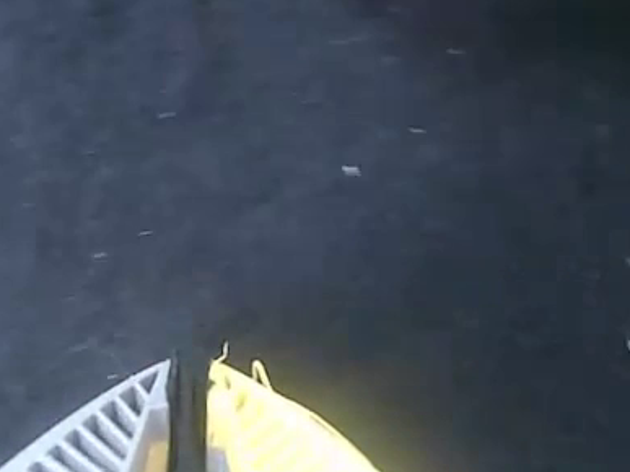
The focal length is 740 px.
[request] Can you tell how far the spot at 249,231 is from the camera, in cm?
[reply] 15.1 centimetres.
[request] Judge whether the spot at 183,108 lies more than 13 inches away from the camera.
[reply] No.
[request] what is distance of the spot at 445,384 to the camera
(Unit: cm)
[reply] 14.5 centimetres.
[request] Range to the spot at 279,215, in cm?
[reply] 15.1 centimetres.
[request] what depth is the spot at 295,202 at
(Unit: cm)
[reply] 15.1 centimetres.
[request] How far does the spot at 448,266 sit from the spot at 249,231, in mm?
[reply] 40 millimetres.
